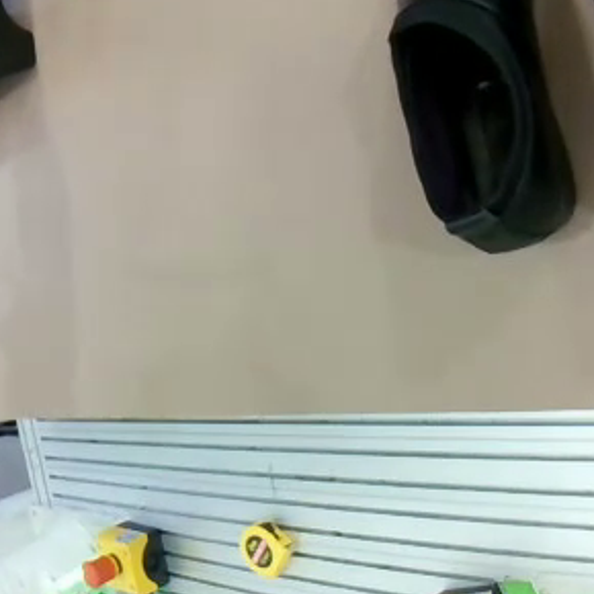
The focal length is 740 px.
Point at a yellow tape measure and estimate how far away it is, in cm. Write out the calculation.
Position in the image: (267, 547)
Edge pixels: (246, 529), (285, 568)
Span in pixels = sqrt((285 - 246)**2 + (568 - 529)**2) = 55 px
Physical span ~ 6.2 cm
Distance = focal length * physical span / span in pixels = 740 * 6.2 / 55 = 83.4 cm
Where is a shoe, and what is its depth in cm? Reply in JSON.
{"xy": [472, 87], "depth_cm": 38.9}
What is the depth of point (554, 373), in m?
0.433
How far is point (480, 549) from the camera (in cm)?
65.2
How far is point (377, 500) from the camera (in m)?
0.717
